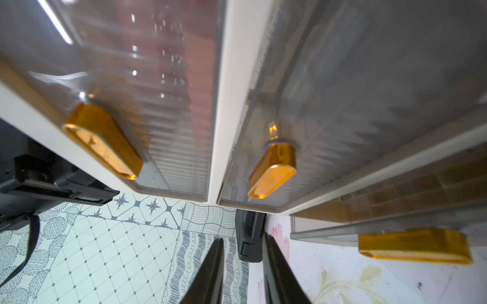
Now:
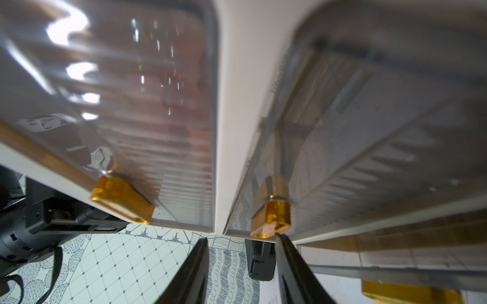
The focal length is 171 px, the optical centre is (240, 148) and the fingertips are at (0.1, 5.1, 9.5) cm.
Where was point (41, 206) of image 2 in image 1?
[12, 163]
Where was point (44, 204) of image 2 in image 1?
[16, 161]
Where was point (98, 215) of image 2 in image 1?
[81, 179]
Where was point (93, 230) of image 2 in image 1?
[75, 198]
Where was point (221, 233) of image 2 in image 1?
[214, 202]
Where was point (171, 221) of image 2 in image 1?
[161, 189]
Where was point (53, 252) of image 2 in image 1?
[29, 220]
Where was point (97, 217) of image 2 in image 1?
[79, 182]
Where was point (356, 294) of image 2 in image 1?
[347, 263]
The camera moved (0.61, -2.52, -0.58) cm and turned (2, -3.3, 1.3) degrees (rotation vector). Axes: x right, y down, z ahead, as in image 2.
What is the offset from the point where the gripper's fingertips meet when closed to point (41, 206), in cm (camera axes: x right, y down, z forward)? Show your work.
Same point in image 1: (12, 163)
Lens distortion: small, but non-square pixels can throw off triangulation
Depth ≈ 13.5 cm
Right of the camera ≈ -15.8 cm
Down from the camera ≈ 4.3 cm
Offset = (right, down, depth) − fingertips = (-15.8, 4.3, 13.5) − (0.1, 5.1, 9.5) = (-15.9, -0.8, 4.0) cm
Between the fingers? no
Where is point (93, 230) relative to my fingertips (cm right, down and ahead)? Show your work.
Same point in image 1: (75, 198)
Lens distortion: small, but non-square pixels can throw off triangulation
Depth ≈ 17.5 cm
Right of the camera ≈ -15.1 cm
Down from the camera ≈ 7.9 cm
Offset = (right, down, depth) − fingertips = (-15.1, 7.9, 17.5) − (0.1, 5.1, 9.5) = (-15.2, 2.8, 8.0) cm
Between the fingers? no
